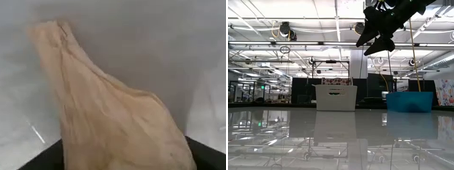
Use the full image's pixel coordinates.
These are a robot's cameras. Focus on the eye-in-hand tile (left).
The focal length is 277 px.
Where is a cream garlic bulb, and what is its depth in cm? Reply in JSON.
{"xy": [120, 161], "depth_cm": 7.3}
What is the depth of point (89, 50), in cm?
9.9
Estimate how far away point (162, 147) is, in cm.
7.4
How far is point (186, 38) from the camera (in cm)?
9.5
